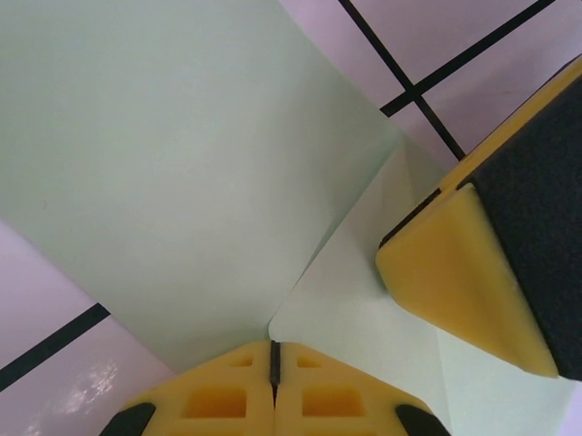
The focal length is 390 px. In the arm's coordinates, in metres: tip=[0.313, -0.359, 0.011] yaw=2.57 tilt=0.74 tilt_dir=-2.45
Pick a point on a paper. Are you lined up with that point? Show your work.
Paper: pixel (167, 138)
Going straight down, the gripper lands at: (271, 360)
Offset right in the image ≈ -0.030 m
Offset up in the image ≈ 0.057 m
Image right, in the arm's axes = (cos(yaw), sin(yaw)) = (cos(2.57), sin(2.57)) = (-0.841, 0.541)
Image up, in the arm's axes = (-sin(yaw), cos(yaw)) = (-0.541, -0.841)
Move = offset right · image right + offset up · image up = -0.030 · (-0.841, 0.541) + 0.057 · (-0.541, -0.841) = (-0.006, -0.064) m
Goal = tip + move = (0.313, -0.359) + (-0.006, -0.064) = (0.307, -0.423) m
Distance to move = √((-0.006)² + (-0.064)²) = 0.064 m
Lined up (within 0.02 m)? 0.064 ≥ 0.02, so no
